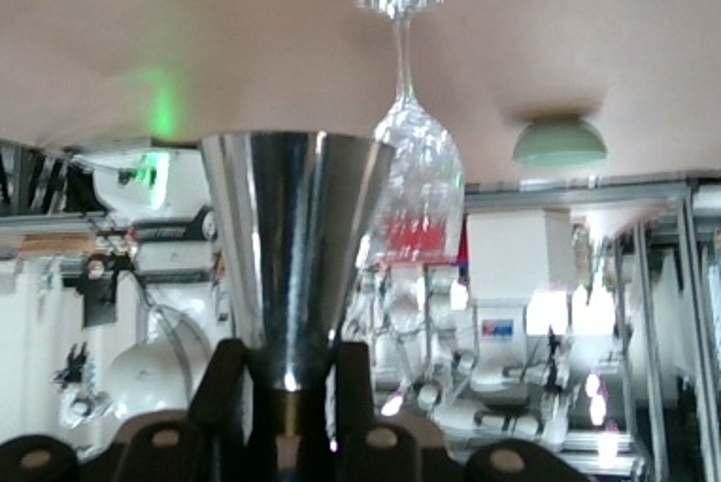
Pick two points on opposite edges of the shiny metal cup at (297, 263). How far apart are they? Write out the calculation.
Actual size ≈ 4.8 cm
Opposite edges: (297, 133), (297, 390)
Size in pixels = 390 - 133 = 257 px
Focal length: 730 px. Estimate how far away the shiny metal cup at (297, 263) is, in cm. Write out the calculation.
Distance from the camera = focal length × actual size / size in pixels = 730 × 4.8 / 257 = 13.6 cm
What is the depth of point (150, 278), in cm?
109.0
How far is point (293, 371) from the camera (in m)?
0.135
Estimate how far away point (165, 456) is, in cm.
11.3
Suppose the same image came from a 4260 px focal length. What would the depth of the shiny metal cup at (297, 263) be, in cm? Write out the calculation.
Distance from the camera = focal length × actual size / size in pixels = 4260 × 4.8 / 257 = 79.6 cm
